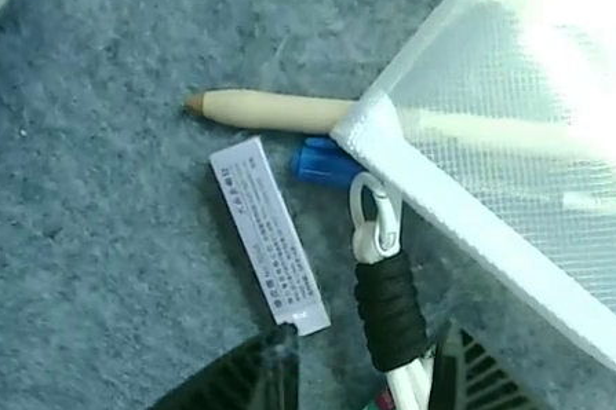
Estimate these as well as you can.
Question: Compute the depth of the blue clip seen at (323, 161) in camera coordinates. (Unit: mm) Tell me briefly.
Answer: 181 millimetres, roughly.

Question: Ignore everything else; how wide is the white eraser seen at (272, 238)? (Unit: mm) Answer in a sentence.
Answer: My estimate is 16 millimetres.

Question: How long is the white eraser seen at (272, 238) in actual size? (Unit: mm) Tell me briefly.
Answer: 59 millimetres end to end.

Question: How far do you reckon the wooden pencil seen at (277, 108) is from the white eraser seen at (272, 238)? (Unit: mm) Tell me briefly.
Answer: Approximately 38 millimetres.

